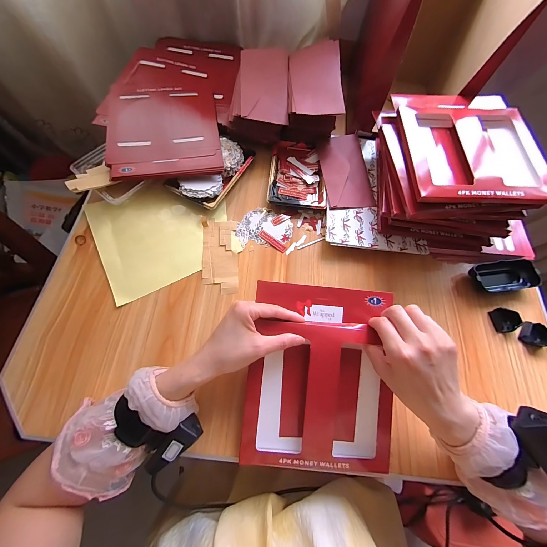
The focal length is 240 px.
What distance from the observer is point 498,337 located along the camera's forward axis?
0.393 metres

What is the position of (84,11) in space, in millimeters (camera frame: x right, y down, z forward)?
(-442, -612, 554)

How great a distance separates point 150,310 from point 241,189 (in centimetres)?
28.2

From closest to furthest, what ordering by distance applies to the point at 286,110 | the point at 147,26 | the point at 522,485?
the point at 522,485 < the point at 286,110 < the point at 147,26

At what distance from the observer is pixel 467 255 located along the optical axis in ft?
1.463

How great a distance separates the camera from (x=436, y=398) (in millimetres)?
254

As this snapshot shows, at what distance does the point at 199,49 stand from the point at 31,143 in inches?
31.21

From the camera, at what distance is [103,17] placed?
1.903 ft

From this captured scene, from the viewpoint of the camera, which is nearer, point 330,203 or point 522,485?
point 522,485

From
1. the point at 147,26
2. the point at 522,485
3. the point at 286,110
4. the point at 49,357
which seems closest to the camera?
the point at 522,485

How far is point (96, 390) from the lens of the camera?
0.338 meters

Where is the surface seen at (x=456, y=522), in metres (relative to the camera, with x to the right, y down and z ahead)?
(0.405, 0.552, 0.525)

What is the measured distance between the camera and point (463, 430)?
253 millimetres

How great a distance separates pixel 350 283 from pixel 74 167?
0.542 meters

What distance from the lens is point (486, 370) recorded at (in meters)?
0.373

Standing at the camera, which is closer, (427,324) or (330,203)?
(427,324)

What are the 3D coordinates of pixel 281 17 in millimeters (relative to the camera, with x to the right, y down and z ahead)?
(18, -557, 515)

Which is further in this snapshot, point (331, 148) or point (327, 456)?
point (331, 148)

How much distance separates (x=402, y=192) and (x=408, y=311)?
0.616ft

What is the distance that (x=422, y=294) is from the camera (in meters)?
0.414

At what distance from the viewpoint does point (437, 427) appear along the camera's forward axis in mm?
264

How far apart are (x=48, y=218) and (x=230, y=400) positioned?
1077mm

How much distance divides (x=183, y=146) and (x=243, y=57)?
22.6cm
